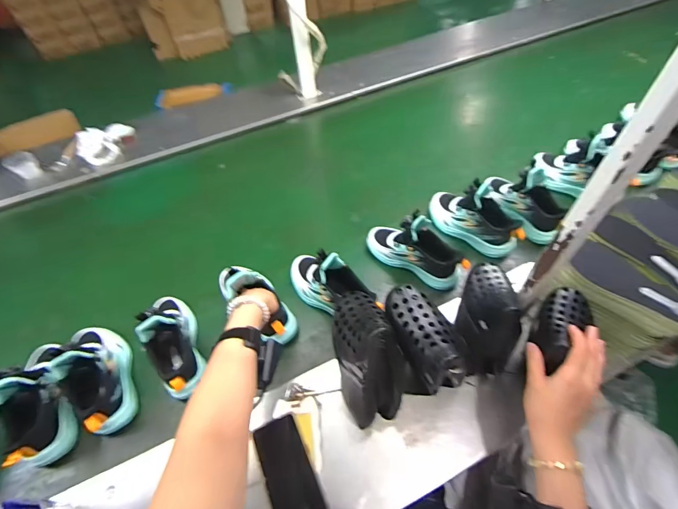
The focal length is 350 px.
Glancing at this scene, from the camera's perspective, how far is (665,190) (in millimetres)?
661

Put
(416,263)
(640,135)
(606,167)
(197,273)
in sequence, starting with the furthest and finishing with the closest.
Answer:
1. (197,273)
2. (416,263)
3. (606,167)
4. (640,135)

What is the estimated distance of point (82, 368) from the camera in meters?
0.599

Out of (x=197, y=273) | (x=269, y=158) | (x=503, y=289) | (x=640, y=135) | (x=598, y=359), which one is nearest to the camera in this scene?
(x=640, y=135)

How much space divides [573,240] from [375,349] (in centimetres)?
28.0

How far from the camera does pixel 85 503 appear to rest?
1.679ft

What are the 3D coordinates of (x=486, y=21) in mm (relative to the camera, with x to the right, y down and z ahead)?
(664, -1044, 1575)

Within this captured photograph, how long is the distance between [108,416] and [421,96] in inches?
40.45

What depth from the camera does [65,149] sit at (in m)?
1.001

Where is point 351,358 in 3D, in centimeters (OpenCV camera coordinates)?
(1.6, 13.0, 43.6)

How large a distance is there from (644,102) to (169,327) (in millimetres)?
692

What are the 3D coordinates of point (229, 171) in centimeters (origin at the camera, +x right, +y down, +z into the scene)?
(-31.5, -24.0, 100.9)

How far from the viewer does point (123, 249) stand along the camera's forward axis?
2.783 ft

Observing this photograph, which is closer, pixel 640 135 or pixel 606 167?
pixel 640 135

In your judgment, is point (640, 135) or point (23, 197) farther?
point (23, 197)

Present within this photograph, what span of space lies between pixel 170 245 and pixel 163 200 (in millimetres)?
116

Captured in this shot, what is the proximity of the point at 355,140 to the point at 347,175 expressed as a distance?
4.18 inches

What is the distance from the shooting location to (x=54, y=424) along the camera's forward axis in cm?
55.8

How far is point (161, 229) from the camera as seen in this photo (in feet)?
2.973

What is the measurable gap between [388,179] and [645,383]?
3.566ft

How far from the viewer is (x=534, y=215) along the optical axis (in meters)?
0.739

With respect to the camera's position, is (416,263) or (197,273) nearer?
(416,263)

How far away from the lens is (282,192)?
1084mm
